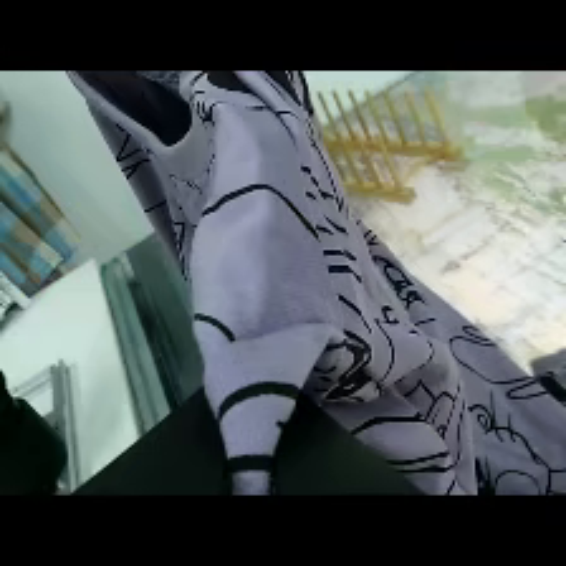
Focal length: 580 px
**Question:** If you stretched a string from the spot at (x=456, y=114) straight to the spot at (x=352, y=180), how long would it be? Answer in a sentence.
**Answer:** A string stretched from the spot at (x=456, y=114) to the spot at (x=352, y=180) would measure 19.8 centimetres.

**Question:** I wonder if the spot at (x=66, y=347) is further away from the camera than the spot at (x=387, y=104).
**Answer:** No.

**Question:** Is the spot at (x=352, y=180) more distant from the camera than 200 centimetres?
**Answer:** No.

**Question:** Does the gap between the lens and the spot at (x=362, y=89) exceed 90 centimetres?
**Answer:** Yes.

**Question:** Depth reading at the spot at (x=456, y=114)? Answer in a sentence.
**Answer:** The image puts the spot at (x=456, y=114) at a depth of 91.5 centimetres.

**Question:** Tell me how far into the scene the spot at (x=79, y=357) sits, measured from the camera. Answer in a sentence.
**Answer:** In this image, the depth of the spot at (x=79, y=357) is roughly 85.9 centimetres.

